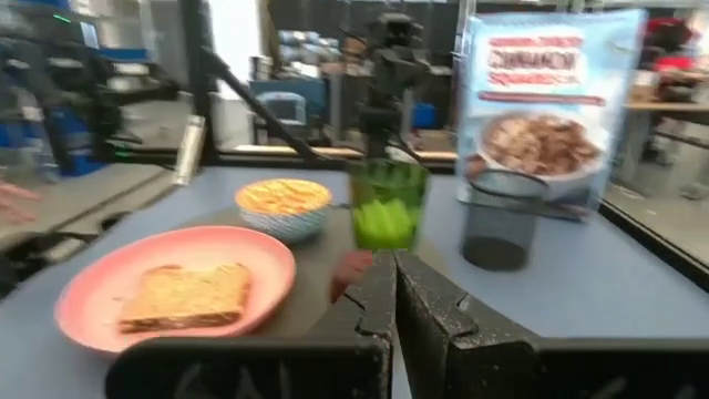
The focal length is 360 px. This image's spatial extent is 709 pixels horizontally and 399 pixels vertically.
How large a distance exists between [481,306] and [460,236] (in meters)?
0.435

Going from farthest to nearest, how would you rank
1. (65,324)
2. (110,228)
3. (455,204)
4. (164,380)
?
(455,204) > (110,228) > (65,324) > (164,380)

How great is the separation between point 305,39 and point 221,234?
8.660 ft

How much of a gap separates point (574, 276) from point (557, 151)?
0.203m

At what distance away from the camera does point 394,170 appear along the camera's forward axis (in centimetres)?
39.0

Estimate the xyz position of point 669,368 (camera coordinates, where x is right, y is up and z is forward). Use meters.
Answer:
(0.030, -0.016, 0.034)

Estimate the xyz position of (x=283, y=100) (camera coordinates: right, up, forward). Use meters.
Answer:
(-0.546, 0.764, 2.684)

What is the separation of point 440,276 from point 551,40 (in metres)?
0.528

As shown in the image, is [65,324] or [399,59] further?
[399,59]

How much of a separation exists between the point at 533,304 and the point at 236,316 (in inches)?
11.12

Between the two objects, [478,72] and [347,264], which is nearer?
[347,264]

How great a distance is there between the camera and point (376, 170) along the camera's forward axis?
0.387 meters

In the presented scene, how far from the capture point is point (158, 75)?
0.936m

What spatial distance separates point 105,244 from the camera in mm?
443

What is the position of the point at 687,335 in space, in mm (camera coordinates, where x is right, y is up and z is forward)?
(296, -119, 315)

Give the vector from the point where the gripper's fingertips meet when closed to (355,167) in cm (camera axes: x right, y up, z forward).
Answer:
(-1.1, 5.3, 25.9)

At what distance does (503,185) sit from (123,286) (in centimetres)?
43.6

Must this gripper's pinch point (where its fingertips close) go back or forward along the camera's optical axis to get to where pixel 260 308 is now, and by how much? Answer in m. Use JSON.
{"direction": "forward", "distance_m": 0.212}

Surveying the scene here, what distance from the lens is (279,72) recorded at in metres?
2.864

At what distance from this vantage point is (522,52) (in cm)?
50.2

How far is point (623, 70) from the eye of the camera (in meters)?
0.460

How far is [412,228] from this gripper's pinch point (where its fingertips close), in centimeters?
23.6

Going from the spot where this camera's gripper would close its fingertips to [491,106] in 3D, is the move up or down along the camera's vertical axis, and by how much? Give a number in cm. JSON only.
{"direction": "up", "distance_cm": 16.3}

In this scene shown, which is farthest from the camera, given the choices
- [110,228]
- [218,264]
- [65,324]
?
[110,228]

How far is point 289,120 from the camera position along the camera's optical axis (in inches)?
108.02

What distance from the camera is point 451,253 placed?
1.455 feet

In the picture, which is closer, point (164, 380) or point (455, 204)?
point (164, 380)
